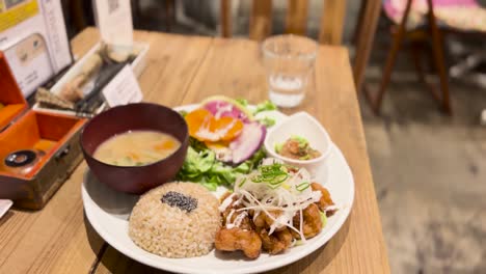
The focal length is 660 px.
The small white sauce dish at (305,132) is roughly 7.5 cm across.
Tip to tip, the drinking glass at (289,67) measures about 9.8 cm.
A grasp on the drinking glass at (289,67) requires a jaw opening of about 6.6 cm.
The object referred to as the fried karaage piece at (239,241) is roughly 4.3 cm long.
